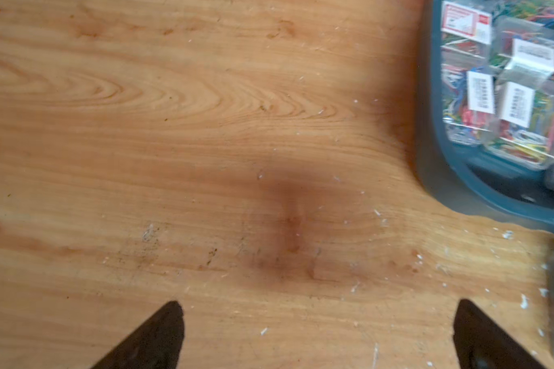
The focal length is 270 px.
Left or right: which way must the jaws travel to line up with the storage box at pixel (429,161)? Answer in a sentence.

Aligning the TCP with the storage box at pixel (429,161) requires a shift to the right.

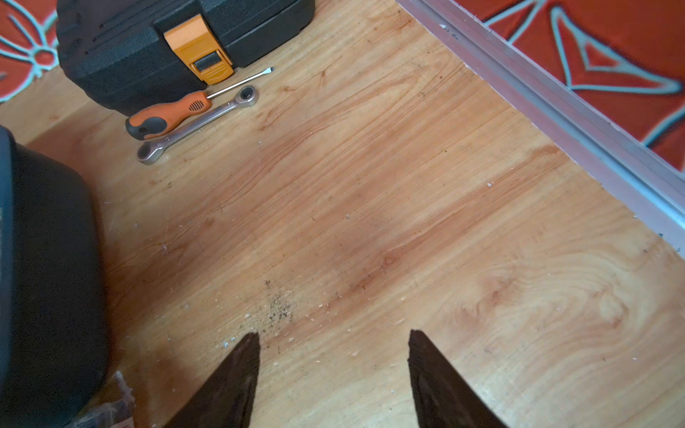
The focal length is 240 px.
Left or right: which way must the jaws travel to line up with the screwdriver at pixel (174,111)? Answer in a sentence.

Aligning the TCP with the screwdriver at pixel (174,111) requires a shift to the left.

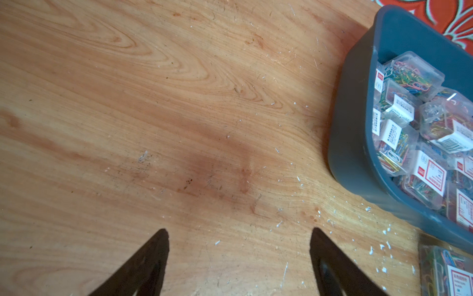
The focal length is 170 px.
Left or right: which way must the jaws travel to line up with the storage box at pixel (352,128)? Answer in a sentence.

Aligning the TCP with the storage box at pixel (352,128) requires a shift to the right.

